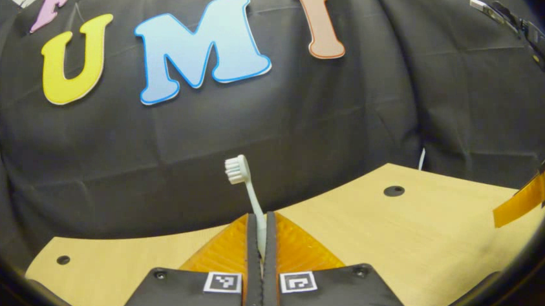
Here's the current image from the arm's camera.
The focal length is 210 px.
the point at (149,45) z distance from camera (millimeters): 468
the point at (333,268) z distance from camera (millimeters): 70
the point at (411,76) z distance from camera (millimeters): 743
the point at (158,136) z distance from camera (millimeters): 526
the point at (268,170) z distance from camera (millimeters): 634
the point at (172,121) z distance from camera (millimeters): 532
